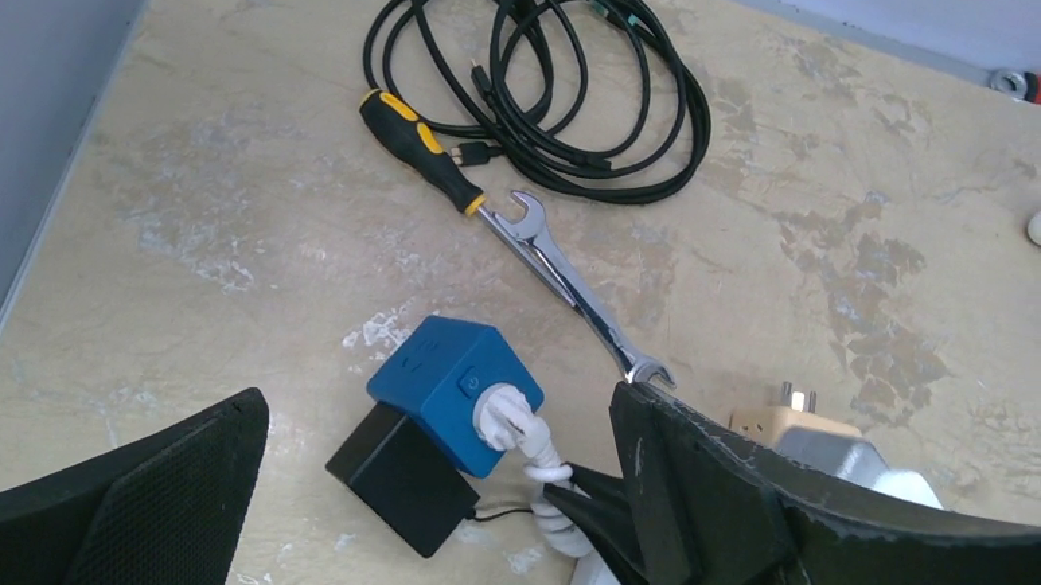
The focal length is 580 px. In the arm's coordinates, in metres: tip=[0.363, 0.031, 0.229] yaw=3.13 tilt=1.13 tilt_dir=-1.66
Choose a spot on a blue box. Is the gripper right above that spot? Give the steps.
Blue box: at (456, 358)
Spot straight below the gripper: (413, 426)
Offset right in the image ≈ 0.020 m
Offset up in the image ≈ 0.031 m
Image right, in the arm's axes = (cos(yaw), sin(yaw)) = (cos(3.13), sin(3.13)) = (-1.000, 0.012)
Image up, in the arm's axes = (-sin(yaw), cos(yaw)) = (-0.012, -1.000)
Move = offset right · image right + offset up · image up = 0.020 · (-1.000, 0.012) + 0.031 · (-0.012, -1.000) = (-0.020, -0.031) m
Target = tip + move = (0.363, 0.031) + (-0.020, -0.031) = (0.343, 0.000) m
Distance to move = √((-0.020)² + (-0.031)²) = 0.037 m
Lined up (within 0.02 m)? 0.037 ≥ 0.02, so no
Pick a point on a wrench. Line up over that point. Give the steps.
Wrench: at (523, 234)
Spot straight below the gripper: (413, 426)
Offset right in the image ≈ 0.073 m
Offset up in the image ≈ 0.129 m
Image right, in the arm's axes = (cos(yaw), sin(yaw)) = (cos(3.13), sin(3.13)) = (-1.000, 0.012)
Image up, in the arm's axes = (-sin(yaw), cos(yaw)) = (-0.012, -1.000)
Move = offset right · image right + offset up · image up = 0.073 · (-1.000, 0.012) + 0.129 · (-0.012, -1.000) = (-0.075, -0.128) m
Target = tip + move = (0.363, 0.031) + (-0.075, -0.128) = (0.288, -0.097) m
Distance to move = √((-0.075)² + (-0.128)²) = 0.148 m
Lined up before the move (within 0.02 m)? 0.148 ≥ 0.02, so no
